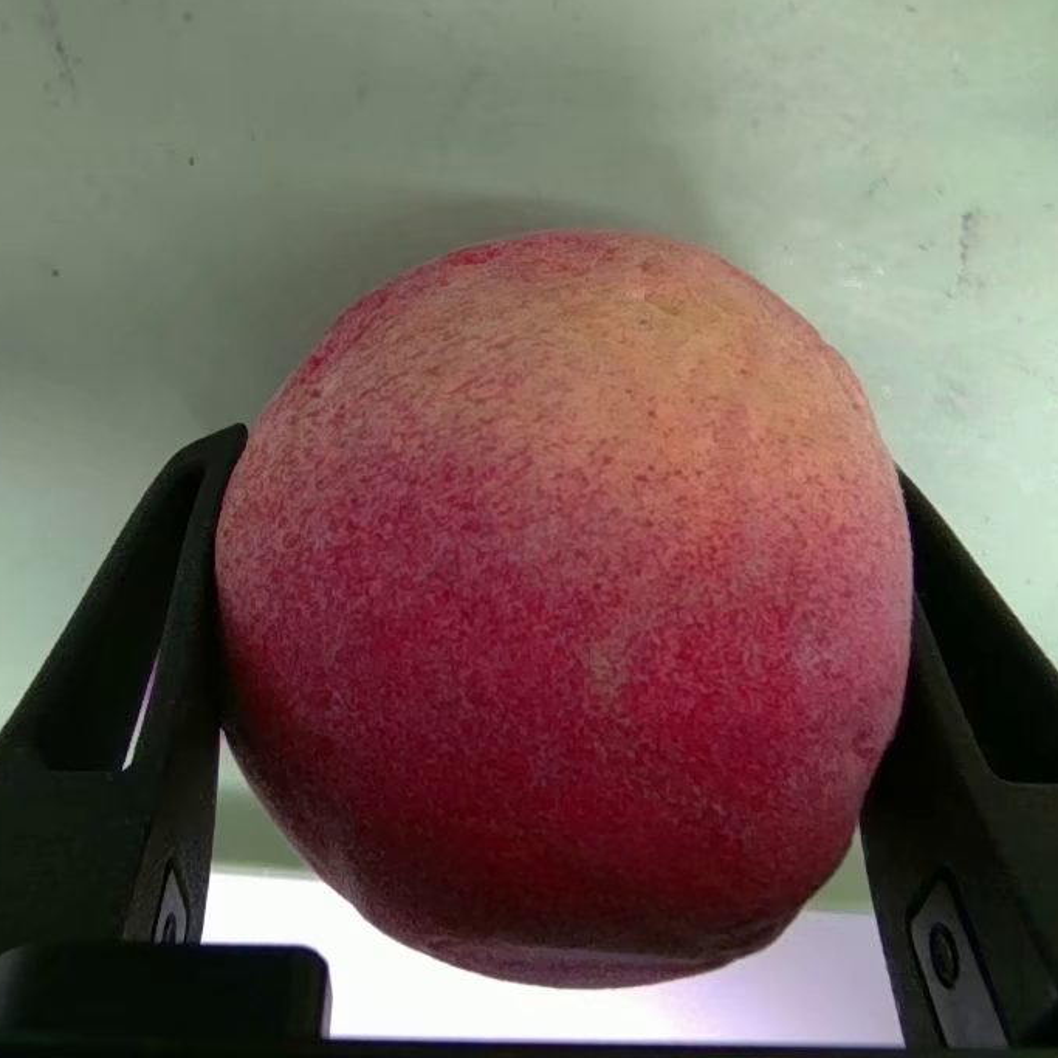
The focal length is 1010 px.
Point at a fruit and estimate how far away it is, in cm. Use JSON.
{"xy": [564, 549], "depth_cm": 8.1}
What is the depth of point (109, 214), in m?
0.125
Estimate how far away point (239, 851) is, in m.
0.166
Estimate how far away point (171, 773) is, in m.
0.081
